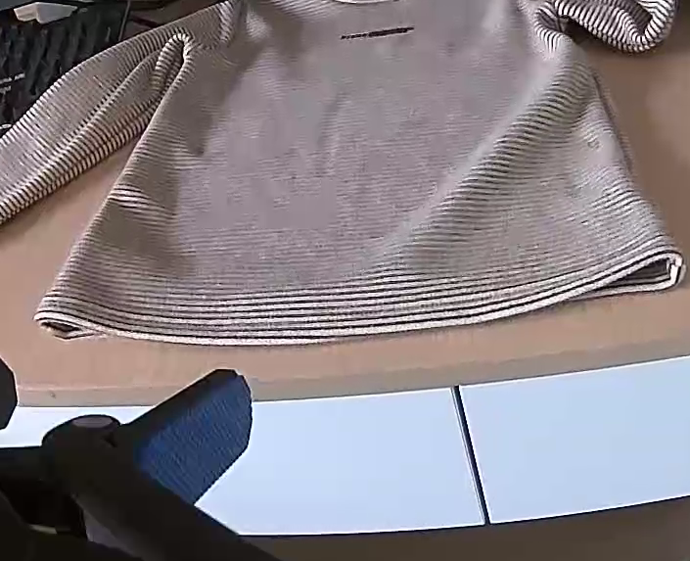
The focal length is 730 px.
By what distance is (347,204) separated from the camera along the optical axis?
0.404 meters

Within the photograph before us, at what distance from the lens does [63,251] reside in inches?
17.62

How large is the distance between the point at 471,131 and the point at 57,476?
0.372 metres

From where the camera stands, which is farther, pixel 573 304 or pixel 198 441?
pixel 573 304

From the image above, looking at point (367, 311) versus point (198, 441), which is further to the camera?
point (367, 311)

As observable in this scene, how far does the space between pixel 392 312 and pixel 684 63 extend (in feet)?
0.914

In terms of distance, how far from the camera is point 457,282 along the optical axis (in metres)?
0.341

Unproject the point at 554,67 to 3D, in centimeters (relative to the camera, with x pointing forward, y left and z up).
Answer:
(42.5, -12.7, 13.1)

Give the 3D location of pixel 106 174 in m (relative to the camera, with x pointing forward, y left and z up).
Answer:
(0.497, 0.170, 0.070)

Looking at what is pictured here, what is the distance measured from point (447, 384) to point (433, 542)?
0.174 metres

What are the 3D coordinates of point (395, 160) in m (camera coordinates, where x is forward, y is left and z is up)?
(0.422, -0.029, 0.069)

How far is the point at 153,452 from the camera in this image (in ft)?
0.338

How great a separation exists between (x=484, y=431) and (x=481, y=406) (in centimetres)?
2.2

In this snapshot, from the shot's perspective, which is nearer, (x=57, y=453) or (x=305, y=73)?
(x=57, y=453)

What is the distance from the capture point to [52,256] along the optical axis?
0.446m

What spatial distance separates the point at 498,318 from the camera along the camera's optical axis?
0.332 metres

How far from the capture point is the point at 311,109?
0.482m

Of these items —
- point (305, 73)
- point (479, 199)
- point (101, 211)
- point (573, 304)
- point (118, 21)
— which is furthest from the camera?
point (118, 21)

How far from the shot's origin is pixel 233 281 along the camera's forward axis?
1.236 feet

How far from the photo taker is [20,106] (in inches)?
21.67

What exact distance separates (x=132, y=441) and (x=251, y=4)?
0.565 metres

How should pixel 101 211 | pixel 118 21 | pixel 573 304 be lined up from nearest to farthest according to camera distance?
pixel 573 304 → pixel 101 211 → pixel 118 21

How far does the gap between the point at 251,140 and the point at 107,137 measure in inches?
4.66
